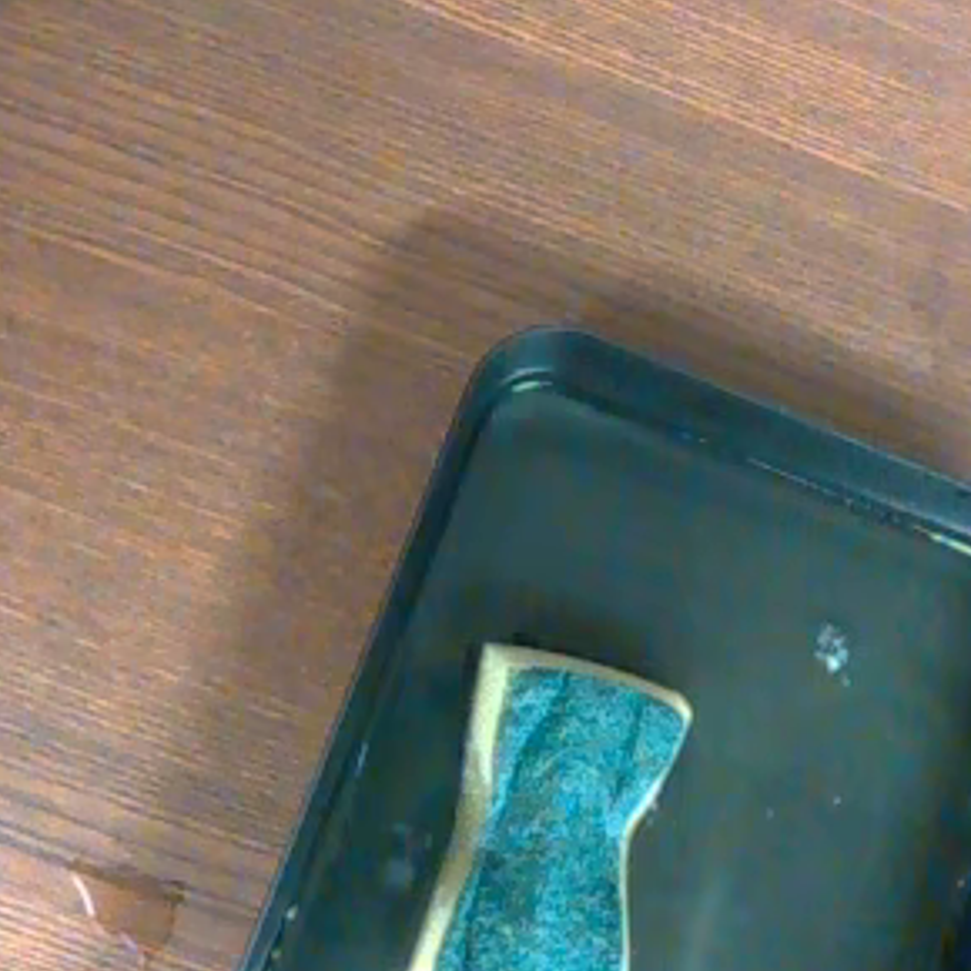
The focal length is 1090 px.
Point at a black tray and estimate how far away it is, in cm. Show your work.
Location: (664, 534)
Opposite edges: (354, 693), (968, 934)
Size in the image = √((968 − 354)² + (934 − 693)²) = 660 px
Real size ≈ 18.5 cm
Depth = focal length × real size ÷ size in the image = 1090 × 18.5 ÷ 660 = 30.6 cm
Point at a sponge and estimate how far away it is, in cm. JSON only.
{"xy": [574, 731], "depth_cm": 27.8}
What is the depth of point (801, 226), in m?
0.334
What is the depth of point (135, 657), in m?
0.304
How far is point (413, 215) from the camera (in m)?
0.326
